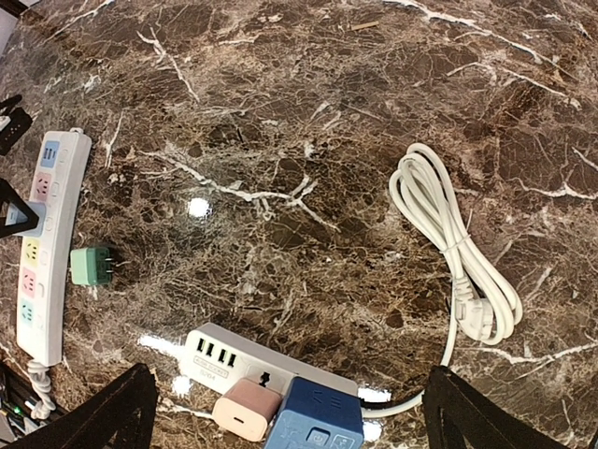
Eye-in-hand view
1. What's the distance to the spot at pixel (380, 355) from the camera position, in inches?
It's about 10.2 in away.
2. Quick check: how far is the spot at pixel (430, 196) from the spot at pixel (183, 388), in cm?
Just about 30.3 cm.
